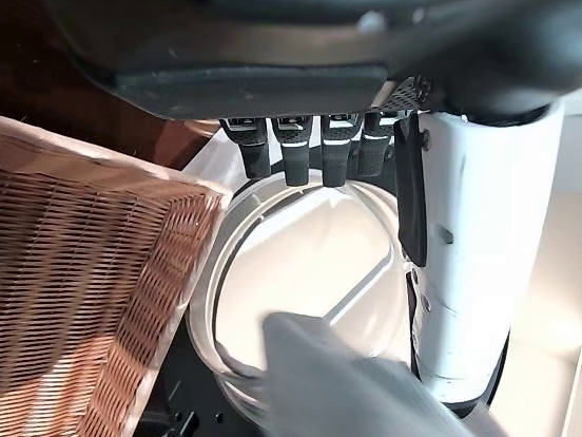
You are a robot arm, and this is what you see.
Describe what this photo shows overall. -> The view looks down past a robot's black hand and white arm parts. A woven basket is on the left, and a pale round shape with a rim is in the middle. A blurry grey shape juts in from the bottom, with a dark reddish-brown surface at the top left.
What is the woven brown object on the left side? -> A wicker basket
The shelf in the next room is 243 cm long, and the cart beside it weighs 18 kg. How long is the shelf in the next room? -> 243 cm
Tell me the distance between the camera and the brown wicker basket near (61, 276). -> about 0.328 meters
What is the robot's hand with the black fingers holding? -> It does not appear to be holding anything.
